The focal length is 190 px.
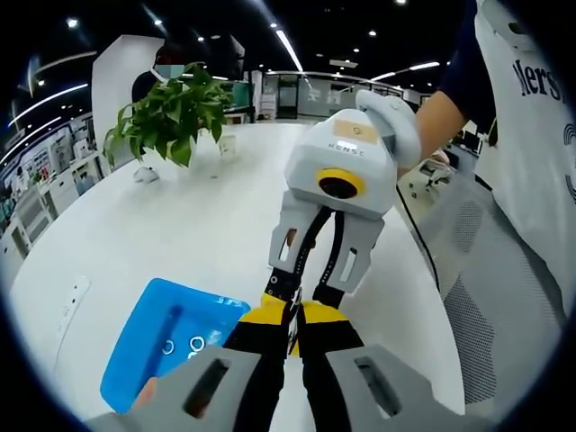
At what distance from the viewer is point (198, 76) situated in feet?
1.217

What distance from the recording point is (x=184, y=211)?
0.364 meters

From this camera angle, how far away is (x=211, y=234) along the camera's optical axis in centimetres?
30.9

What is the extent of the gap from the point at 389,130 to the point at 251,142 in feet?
2.864

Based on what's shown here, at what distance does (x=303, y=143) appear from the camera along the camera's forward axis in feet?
0.313

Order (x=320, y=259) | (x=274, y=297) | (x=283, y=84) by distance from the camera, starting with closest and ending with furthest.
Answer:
(x=274, y=297), (x=320, y=259), (x=283, y=84)

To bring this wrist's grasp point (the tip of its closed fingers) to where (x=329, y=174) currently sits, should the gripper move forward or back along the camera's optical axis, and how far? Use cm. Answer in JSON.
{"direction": "back", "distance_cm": 1.8}

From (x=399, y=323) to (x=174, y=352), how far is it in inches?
10.41

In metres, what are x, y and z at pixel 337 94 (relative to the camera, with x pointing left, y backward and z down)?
(-1.504, -5.063, -3.942)

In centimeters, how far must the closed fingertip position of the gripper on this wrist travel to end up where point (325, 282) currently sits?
3.1

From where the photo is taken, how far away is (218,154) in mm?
711

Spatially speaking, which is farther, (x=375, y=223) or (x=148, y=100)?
(x=148, y=100)

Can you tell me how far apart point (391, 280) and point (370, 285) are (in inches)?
1.50

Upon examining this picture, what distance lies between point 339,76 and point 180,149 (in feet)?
20.939

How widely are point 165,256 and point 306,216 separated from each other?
25.1 cm

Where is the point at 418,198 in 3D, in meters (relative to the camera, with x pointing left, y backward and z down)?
(-1.613, -2.018, -0.228)

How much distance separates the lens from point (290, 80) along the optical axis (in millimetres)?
5007

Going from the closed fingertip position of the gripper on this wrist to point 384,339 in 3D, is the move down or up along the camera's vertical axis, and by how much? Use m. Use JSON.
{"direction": "down", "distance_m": 0.083}

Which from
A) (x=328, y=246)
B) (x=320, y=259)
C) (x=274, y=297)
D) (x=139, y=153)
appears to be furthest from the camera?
(x=139, y=153)

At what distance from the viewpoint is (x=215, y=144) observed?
86.4 centimetres

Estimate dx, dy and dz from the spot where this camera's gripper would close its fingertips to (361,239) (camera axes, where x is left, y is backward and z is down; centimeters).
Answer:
(-5.1, -2.4, -4.0)

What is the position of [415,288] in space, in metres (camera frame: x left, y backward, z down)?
(-0.181, -0.219, 0.105)

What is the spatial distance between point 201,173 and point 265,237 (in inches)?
14.95

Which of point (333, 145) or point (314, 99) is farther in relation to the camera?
point (314, 99)

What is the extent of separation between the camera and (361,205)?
0.394 feet

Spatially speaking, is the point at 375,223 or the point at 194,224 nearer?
the point at 375,223

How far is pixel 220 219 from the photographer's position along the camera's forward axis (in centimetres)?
34.8
